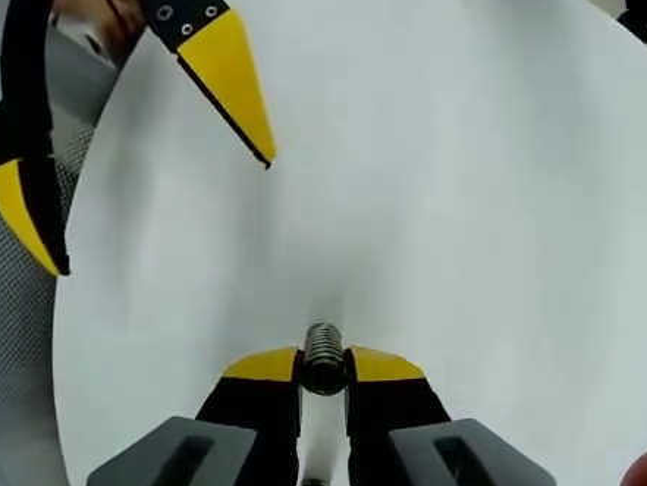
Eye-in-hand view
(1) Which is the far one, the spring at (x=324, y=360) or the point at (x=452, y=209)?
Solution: the point at (x=452, y=209)
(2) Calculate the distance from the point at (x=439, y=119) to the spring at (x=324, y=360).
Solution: 142 mm
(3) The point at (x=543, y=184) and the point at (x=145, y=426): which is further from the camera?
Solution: the point at (x=543, y=184)
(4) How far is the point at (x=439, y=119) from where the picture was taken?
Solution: 162 mm
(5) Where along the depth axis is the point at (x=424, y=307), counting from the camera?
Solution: 148 mm
